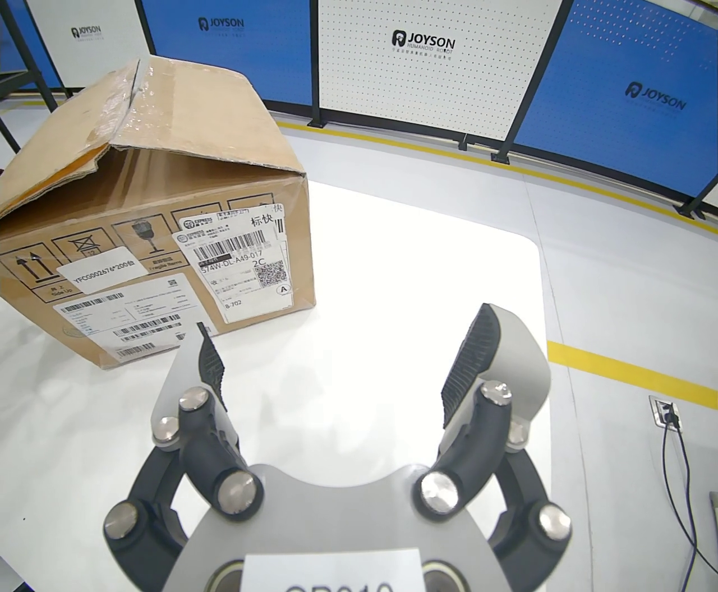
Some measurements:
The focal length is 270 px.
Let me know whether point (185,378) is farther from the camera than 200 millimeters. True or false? false
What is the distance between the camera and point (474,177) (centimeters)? Looks like 177.5 centimeters.
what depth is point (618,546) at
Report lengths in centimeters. About 63.0 centimeters.
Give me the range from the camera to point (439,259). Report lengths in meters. 0.386 meters.
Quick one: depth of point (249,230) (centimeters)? 20.8 centimeters from the camera.
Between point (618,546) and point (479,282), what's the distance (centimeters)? My estimate is 90.6 centimeters.
